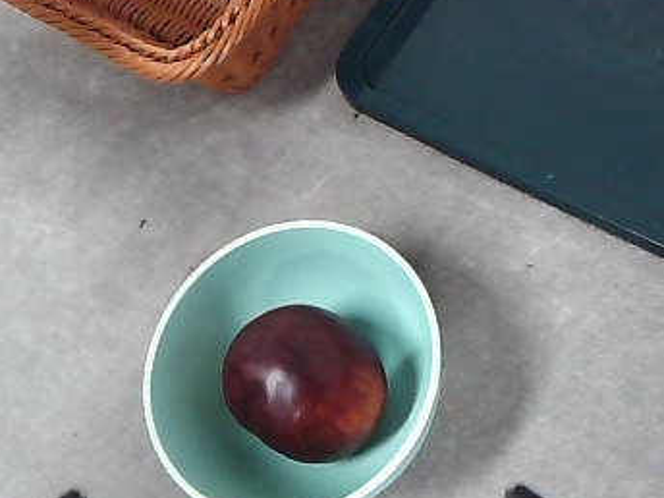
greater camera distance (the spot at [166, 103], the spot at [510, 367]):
spot at [166, 103]
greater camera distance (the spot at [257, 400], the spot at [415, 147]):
spot at [415, 147]
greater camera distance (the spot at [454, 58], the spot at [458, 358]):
spot at [454, 58]
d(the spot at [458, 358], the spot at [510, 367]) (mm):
22
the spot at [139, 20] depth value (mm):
492
